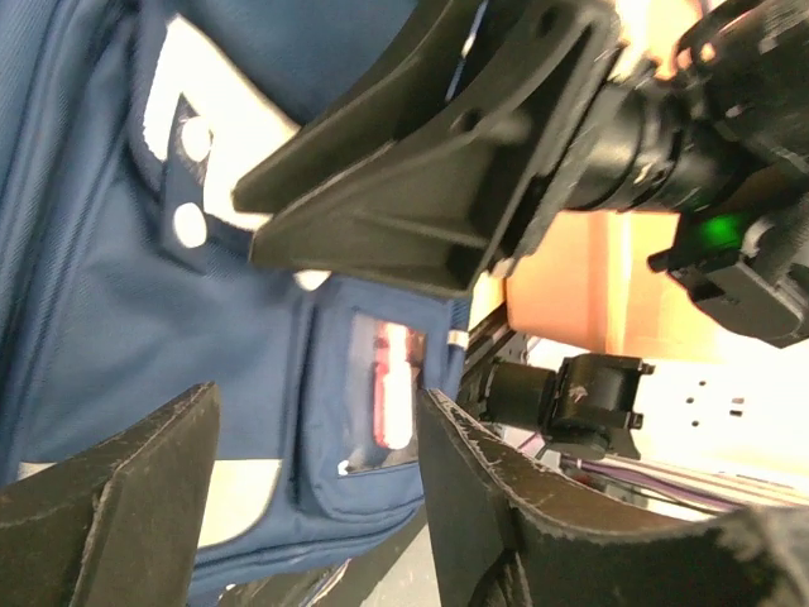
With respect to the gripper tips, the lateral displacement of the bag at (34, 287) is 3.1 inches left.
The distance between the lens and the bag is 5.9 inches.
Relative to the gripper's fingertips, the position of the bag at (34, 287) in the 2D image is higher.
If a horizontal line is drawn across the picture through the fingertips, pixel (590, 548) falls below it.
